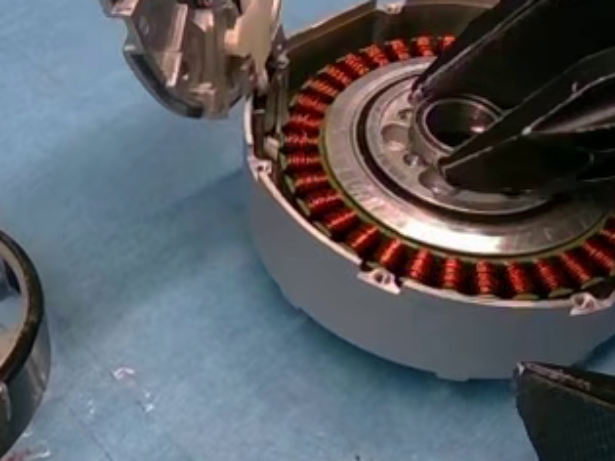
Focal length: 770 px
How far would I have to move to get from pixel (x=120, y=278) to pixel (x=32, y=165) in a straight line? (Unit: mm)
Around 44 millimetres
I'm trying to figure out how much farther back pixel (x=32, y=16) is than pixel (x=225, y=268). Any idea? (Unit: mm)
Around 49 millimetres
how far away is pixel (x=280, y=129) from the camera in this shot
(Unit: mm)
Around 165 millimetres
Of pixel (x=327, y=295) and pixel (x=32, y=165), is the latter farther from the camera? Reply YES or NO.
YES
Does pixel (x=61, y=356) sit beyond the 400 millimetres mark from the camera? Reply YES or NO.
NO
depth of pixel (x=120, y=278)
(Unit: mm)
Around 176 millimetres
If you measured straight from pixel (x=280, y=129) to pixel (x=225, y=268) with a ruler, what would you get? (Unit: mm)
Around 37 millimetres
